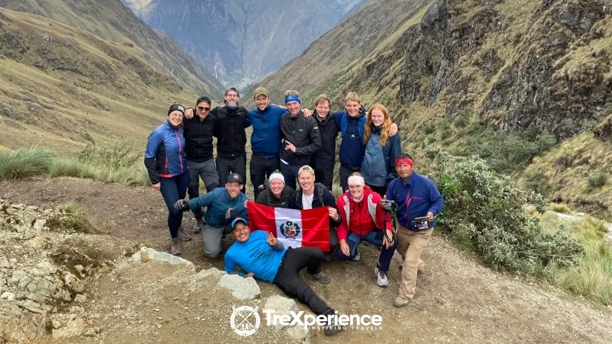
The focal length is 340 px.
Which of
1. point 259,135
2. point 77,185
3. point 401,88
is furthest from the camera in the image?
point 401,88

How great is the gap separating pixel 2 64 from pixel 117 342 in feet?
180

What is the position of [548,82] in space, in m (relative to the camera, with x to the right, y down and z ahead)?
(13.20, -4.87, 18.52)

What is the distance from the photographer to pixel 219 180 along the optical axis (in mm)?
7094

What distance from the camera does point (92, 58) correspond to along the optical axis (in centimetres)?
6675

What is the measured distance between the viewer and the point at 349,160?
6719 mm

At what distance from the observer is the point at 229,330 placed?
3850mm

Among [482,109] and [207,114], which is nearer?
[207,114]

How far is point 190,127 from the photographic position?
21.1 ft

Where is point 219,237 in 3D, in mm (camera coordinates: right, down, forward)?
(-1575, 1192, 6207)

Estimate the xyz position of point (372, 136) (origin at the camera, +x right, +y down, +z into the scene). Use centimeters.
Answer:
(123, -67, 629)

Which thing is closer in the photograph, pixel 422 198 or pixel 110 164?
pixel 422 198

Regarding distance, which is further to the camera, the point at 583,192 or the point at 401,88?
the point at 401,88

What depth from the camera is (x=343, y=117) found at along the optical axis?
6777 millimetres

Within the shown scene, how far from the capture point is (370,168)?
634cm

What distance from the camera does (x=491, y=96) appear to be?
931 inches

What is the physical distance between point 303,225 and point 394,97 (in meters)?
36.6

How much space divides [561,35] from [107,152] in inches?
947

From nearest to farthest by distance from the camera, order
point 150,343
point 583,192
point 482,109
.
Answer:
point 150,343
point 583,192
point 482,109

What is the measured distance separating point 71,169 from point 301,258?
8605 mm

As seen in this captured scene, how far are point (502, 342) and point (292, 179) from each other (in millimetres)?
4394

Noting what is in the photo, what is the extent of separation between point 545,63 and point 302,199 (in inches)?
792

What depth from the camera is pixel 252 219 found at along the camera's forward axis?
6.01m
